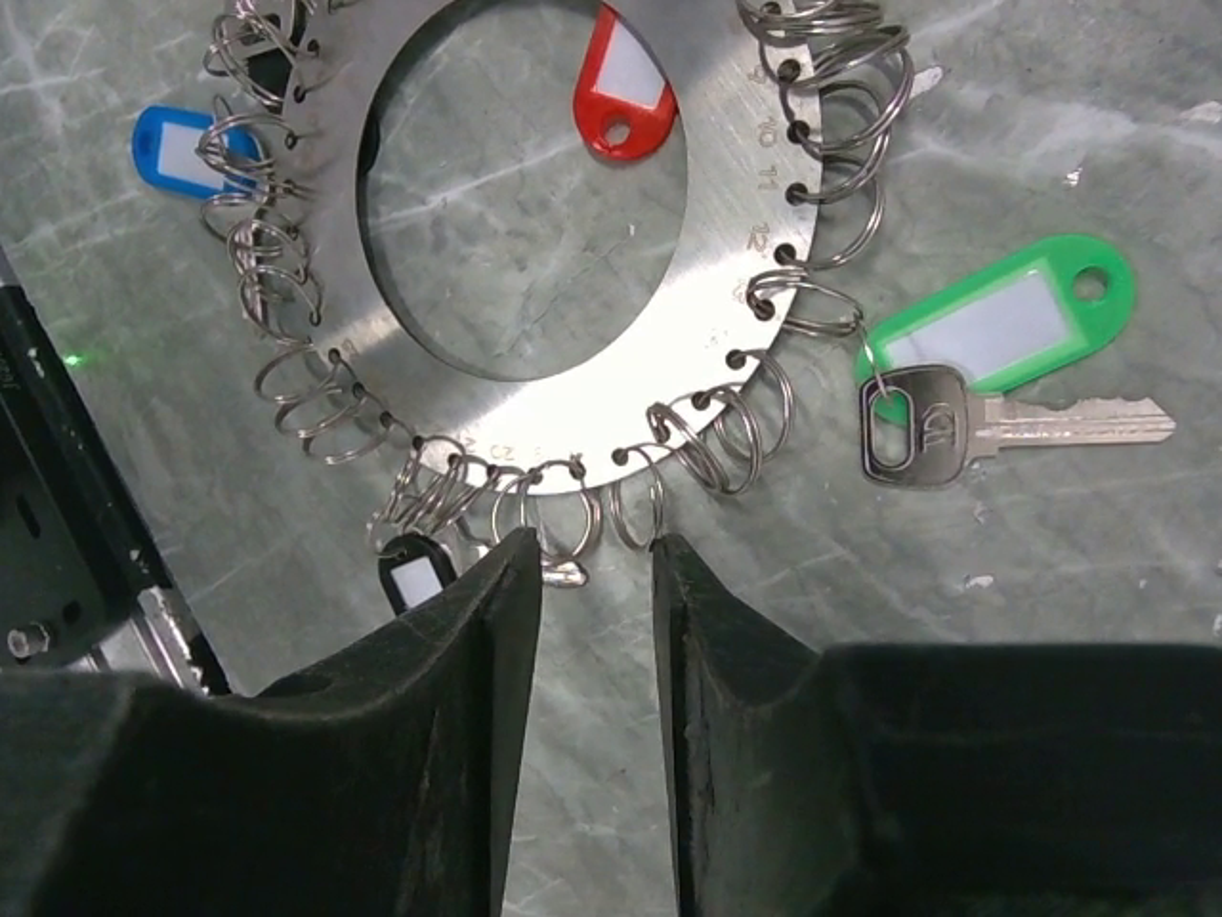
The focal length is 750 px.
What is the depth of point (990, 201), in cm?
13.8
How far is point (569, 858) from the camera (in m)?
0.19
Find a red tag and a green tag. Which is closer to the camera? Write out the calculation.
Red tag: pixel (625, 109), depth ~ 16.0 cm
Green tag: pixel (1054, 300), depth ~ 13.4 cm
Comparison: 13.4 < 16.0
Closer: green tag
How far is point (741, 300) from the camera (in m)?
0.15
